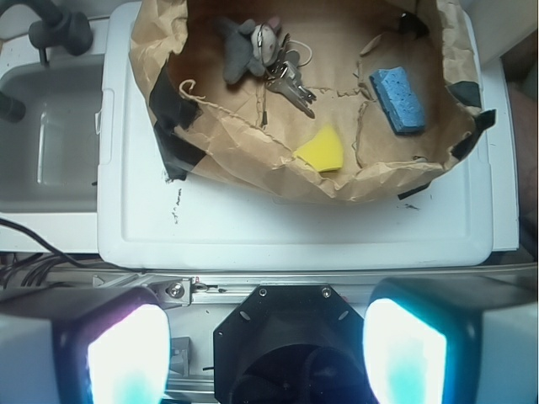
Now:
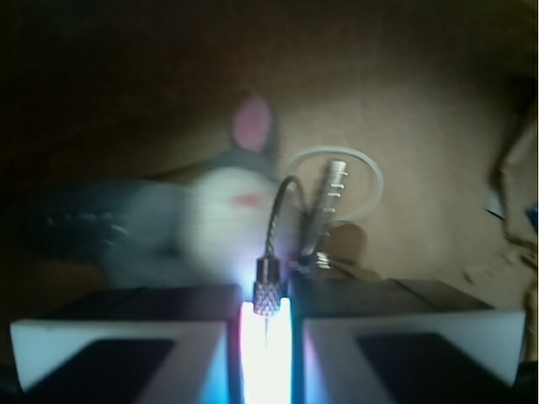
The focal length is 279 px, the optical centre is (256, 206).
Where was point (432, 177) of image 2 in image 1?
[335, 56]
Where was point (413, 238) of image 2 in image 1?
[321, 75]
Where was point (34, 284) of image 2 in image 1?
[194, 57]
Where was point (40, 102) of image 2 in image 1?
out of view
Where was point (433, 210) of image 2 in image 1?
[331, 67]
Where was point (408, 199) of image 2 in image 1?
[323, 62]
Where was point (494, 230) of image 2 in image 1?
[354, 80]
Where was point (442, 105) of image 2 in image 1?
[347, 32]
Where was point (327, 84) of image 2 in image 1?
[305, 16]
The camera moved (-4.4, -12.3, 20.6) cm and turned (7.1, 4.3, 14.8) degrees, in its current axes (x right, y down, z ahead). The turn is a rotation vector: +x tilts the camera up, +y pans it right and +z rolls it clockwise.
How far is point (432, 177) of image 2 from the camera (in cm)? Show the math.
Match in image 1: (335, 56)
Lens distortion: too large to triangulate
Depth by eye ≈ 10.2 cm
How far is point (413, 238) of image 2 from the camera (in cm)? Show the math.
Match in image 1: (321, 75)
Lens distortion: small
Corrected for the turn = (321, 75) rotated by (-7.1, -4.3, -14.8) degrees = (268, 107)
Shift in x = 268 - 413 = -145 px
Pixels from centre = 268 - 256 = 12 px
Depth = (focal length · move right - pixels from centre · move ahead) / shift = (279 · (-4.4) - 12 · 20.6) / (-145) = (-1227.6 - 247.2) / (-145) = -1474.8 / (-145) = 10.2 cm
